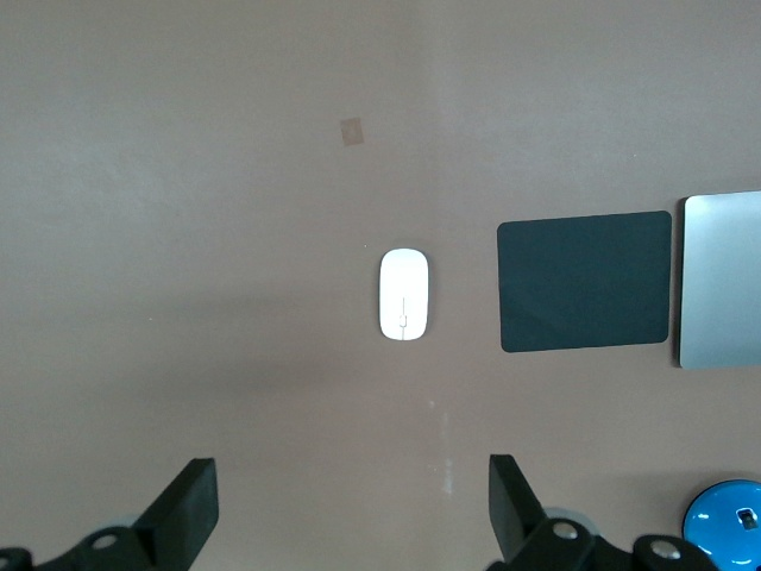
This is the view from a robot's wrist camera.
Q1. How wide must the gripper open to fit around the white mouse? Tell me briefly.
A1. The white mouse is roughly 2.3 in across.

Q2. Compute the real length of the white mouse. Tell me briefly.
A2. In the real world, the longest dimension of the white mouse is about 4.4 in.

